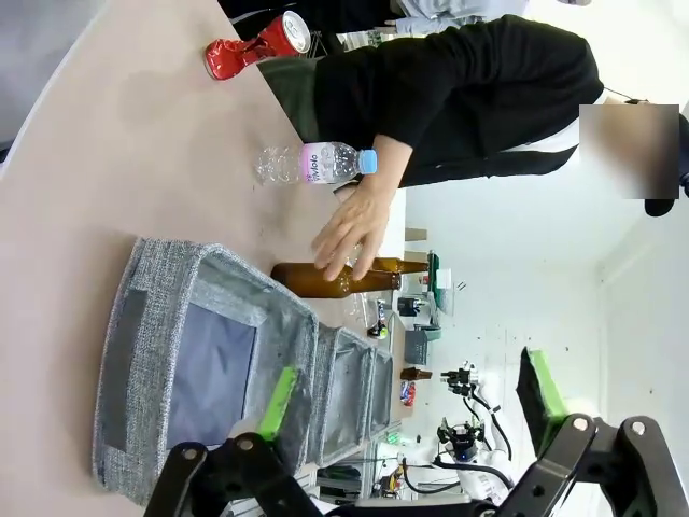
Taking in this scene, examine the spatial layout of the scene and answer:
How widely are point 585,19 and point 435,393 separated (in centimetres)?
308.0

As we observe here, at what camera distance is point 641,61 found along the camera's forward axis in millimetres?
1586

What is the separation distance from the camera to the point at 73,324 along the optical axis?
0.826 feet

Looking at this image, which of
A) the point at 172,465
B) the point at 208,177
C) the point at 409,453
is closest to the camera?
the point at 172,465

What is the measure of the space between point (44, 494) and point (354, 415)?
66.2 centimetres

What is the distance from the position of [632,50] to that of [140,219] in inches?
98.50

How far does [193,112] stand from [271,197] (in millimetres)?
210

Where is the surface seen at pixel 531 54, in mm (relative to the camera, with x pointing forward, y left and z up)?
(590, -341, 387)

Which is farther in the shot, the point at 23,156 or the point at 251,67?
the point at 251,67

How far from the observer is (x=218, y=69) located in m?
0.40

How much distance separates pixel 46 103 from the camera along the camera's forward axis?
0.21m

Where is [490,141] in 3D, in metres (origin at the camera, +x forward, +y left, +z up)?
(0.725, -0.292, 0.248)

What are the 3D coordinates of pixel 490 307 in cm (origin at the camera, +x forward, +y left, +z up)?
(344.5, -134.1, -39.5)

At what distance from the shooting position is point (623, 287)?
2777 mm

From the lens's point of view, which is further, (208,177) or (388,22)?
(388,22)

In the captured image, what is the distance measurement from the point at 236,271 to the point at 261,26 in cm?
143.2

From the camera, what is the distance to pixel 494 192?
2.75m

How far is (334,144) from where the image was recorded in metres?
0.49

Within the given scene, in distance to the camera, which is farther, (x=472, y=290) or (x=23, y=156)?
(x=472, y=290)

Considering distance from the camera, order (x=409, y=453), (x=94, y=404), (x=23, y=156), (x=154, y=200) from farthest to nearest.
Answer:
(x=409, y=453), (x=154, y=200), (x=94, y=404), (x=23, y=156)

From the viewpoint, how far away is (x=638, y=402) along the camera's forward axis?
7.397 ft

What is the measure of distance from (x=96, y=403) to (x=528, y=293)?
3.67 m

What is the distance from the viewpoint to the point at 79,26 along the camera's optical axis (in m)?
0.23
